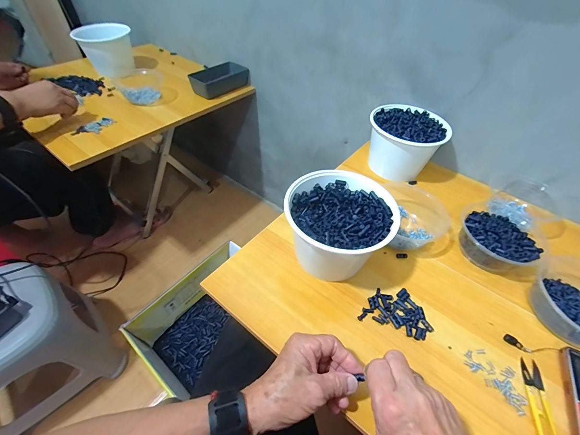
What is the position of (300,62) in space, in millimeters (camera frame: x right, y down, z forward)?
(30, -434, 786)

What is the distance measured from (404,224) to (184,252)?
2.783 feet

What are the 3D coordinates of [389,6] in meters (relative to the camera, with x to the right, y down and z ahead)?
(0.205, -0.436, 0.581)

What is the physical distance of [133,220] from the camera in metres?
1.09

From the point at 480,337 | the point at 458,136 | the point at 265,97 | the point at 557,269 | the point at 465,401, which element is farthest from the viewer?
the point at 265,97

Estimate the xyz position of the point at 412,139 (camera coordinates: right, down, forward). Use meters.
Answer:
(0.249, -0.158, 0.574)

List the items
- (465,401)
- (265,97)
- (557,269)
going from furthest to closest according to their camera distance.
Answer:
(265,97), (557,269), (465,401)

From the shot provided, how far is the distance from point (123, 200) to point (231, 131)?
58.8 cm

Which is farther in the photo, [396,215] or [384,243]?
[396,215]

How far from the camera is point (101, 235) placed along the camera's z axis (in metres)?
1.04

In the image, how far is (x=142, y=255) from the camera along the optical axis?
1.15 m

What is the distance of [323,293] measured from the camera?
0.44 meters

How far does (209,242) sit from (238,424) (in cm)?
90.6

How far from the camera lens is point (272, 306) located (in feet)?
1.40

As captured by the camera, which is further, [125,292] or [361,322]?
[125,292]

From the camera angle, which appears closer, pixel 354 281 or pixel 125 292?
pixel 354 281

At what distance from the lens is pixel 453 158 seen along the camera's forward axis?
678 mm

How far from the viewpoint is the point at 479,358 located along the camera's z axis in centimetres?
39.2

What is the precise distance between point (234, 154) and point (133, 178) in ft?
1.48

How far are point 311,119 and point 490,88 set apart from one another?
1.516 ft

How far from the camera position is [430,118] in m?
0.63

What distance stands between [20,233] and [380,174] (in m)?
1.28

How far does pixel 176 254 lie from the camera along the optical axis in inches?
42.87
